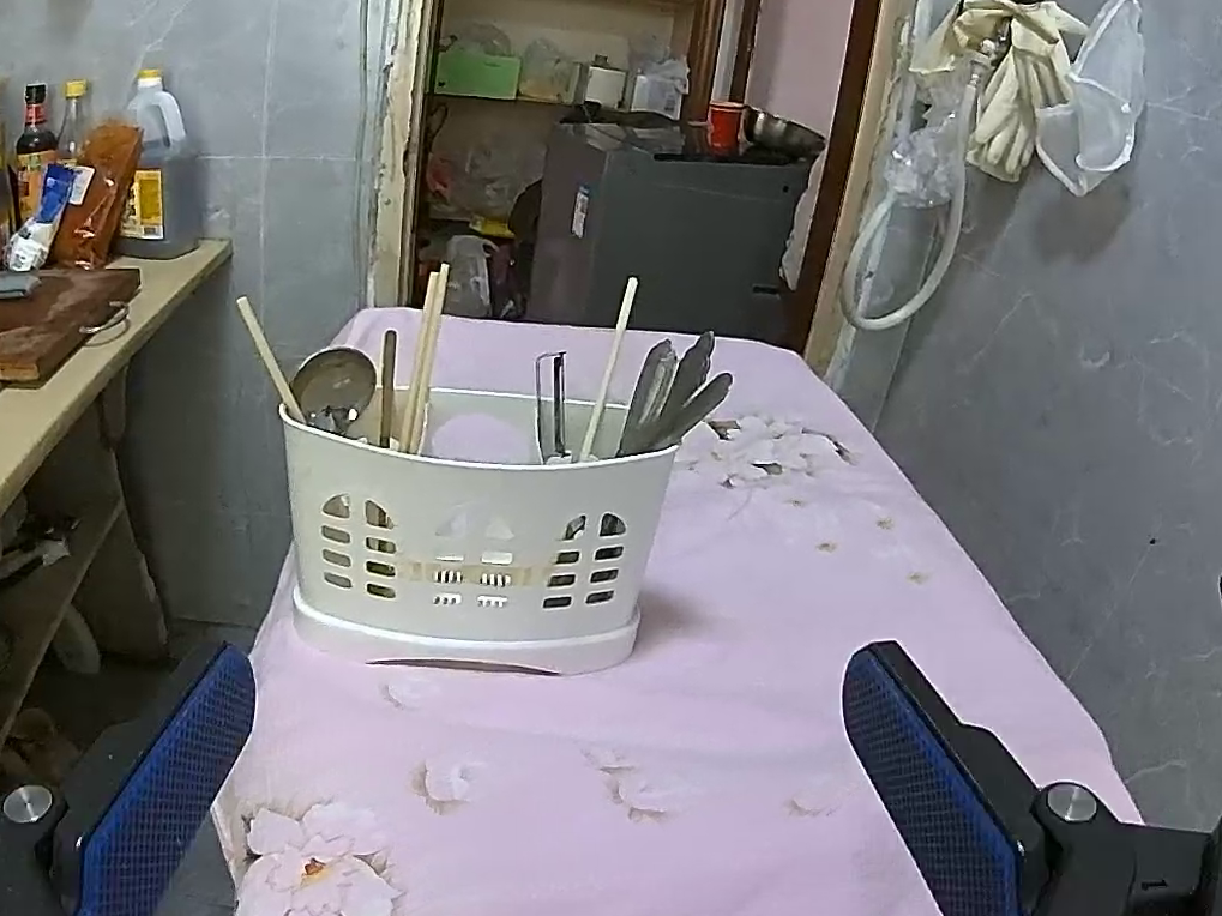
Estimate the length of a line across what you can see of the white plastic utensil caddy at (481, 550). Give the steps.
Real size ≈ 17.6 cm
Opposite edges: (293, 533), (645, 565)
Size in pixels = sqrt((645 - 293)^2 + (565 - 533)^2) = 353 px
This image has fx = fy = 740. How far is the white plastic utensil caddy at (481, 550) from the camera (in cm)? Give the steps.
Distance from the camera = focal length * real size / size in pixels = 740 * 17.6 / 353 = 36.9 cm
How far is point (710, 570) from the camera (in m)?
0.466
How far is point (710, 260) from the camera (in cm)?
144.9
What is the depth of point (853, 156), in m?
1.037
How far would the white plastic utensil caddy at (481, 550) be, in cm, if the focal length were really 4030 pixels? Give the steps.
Distance from the camera = focal length * real size / size in pixels = 4030 * 17.6 / 353 = 200.9 cm
